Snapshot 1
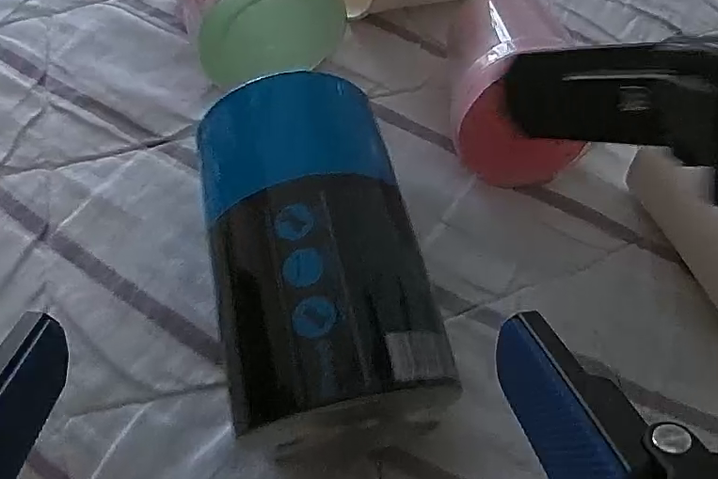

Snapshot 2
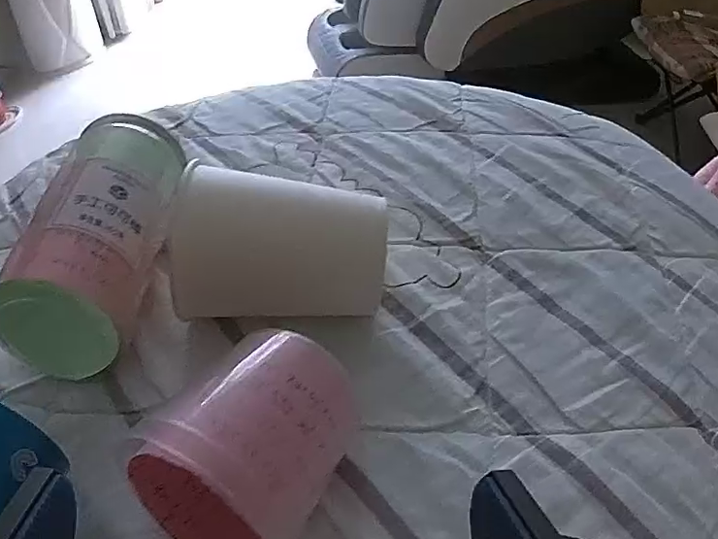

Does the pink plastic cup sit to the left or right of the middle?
Left
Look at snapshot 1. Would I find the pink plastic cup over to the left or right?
Right
